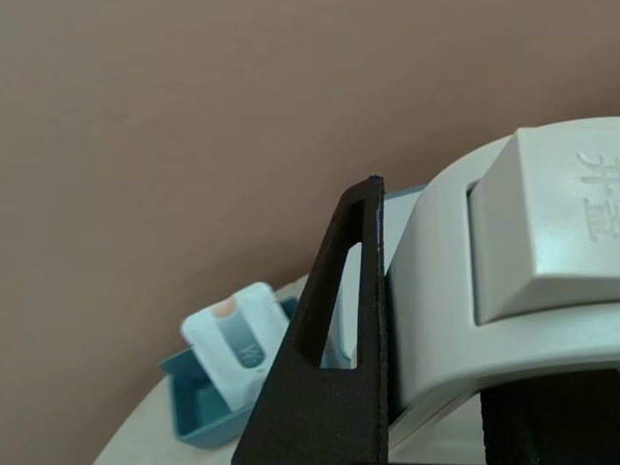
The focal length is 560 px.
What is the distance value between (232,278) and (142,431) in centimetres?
14.0

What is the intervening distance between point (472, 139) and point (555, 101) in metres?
0.071

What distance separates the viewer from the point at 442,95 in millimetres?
387

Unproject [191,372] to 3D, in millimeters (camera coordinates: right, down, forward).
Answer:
(-87, 105, 439)

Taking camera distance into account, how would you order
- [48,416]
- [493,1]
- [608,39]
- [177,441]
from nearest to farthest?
[493,1] → [608,39] → [177,441] → [48,416]

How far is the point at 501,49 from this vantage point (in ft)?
1.210

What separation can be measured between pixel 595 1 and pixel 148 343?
43.4 centimetres

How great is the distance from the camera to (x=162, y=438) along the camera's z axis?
45.6 cm

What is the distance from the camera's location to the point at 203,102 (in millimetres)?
347

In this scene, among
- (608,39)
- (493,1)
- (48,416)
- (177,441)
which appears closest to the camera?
(493,1)

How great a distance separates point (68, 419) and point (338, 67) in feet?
1.343

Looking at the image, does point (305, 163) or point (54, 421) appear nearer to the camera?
point (305, 163)

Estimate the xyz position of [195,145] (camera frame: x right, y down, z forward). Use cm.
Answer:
(-7.1, -5.6, 36.8)

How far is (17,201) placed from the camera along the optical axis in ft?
1.200

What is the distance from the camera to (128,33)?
0.305 meters

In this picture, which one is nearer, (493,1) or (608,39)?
(493,1)

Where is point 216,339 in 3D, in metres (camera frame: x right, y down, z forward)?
(-0.065, 0.075, 0.412)

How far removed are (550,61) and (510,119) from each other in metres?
0.052

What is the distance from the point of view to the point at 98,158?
1.174ft

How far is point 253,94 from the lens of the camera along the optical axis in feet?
1.150

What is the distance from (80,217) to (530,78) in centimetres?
32.5

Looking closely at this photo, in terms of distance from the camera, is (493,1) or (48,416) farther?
(48,416)

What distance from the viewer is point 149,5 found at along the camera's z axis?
11.71 inches
